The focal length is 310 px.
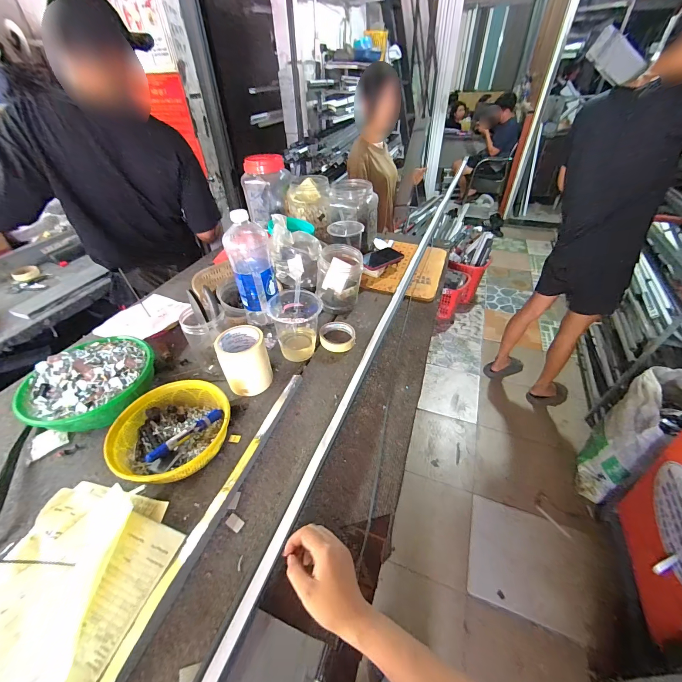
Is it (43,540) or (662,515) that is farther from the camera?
(662,515)

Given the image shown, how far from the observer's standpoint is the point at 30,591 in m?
0.394

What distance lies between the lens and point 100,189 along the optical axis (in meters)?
0.988

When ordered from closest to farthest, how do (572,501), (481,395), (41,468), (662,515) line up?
(41,468), (662,515), (572,501), (481,395)

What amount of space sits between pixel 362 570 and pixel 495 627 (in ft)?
4.163

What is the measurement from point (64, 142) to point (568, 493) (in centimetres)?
248.8

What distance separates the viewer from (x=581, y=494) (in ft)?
5.178

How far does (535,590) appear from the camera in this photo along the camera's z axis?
1284 mm

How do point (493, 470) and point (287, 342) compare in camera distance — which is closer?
point (287, 342)

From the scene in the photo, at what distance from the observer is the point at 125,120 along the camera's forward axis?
3.152ft

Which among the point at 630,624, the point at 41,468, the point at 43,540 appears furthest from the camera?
the point at 630,624

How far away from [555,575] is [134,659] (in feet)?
5.333

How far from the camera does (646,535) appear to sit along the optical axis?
1044mm

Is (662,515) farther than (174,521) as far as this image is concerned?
Yes

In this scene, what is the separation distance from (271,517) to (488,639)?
1.323m

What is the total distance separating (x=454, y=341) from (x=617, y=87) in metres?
1.751

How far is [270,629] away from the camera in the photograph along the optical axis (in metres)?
0.368

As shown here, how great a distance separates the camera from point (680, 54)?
1.158 meters

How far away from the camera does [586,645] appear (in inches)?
45.32

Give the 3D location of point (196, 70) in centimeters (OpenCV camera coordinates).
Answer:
(-75.0, -140.1, 159.5)

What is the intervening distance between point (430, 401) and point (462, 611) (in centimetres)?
110.9

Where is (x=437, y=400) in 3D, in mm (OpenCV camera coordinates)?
(666, 407, 2126)

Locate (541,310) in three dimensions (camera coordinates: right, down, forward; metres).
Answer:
(1.212, -0.183, 1.865)
